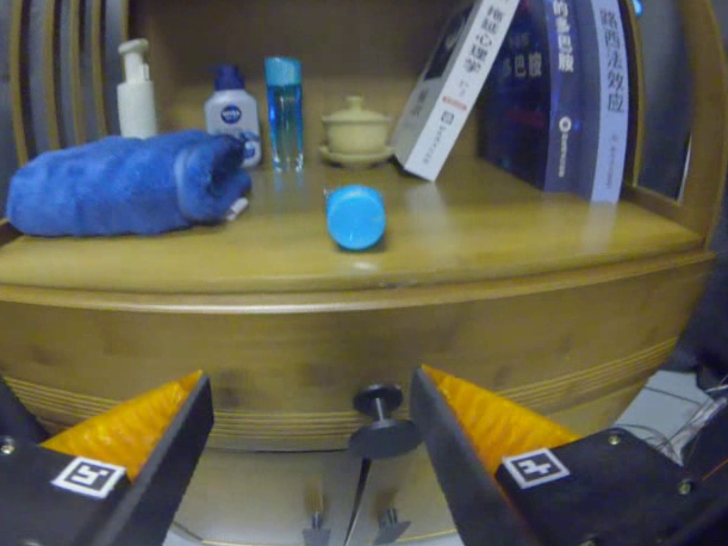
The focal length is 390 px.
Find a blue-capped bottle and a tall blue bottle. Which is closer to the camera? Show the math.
Blue-capped bottle: pixel (356, 216), depth ~ 19.6 cm
Tall blue bottle: pixel (285, 111), depth ~ 40.0 cm
Depths: 19.6 < 40.0
Closer: blue-capped bottle
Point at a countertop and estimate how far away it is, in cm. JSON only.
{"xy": [493, 246], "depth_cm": 20.8}
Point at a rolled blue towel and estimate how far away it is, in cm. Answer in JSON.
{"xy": [124, 184], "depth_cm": 21.6}
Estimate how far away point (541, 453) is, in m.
0.07
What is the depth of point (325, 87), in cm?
47.1
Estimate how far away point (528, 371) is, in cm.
19.7
